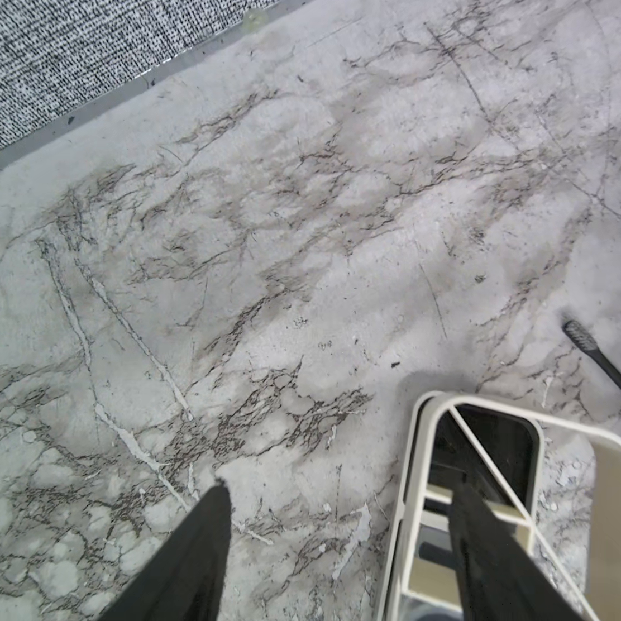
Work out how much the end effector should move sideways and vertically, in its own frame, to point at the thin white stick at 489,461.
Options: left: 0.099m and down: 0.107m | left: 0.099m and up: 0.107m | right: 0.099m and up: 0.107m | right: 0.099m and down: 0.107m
right: 0.099m and down: 0.107m
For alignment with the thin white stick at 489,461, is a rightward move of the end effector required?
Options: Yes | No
Yes
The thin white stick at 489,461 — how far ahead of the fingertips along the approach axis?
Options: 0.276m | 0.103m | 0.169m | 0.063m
0.103m
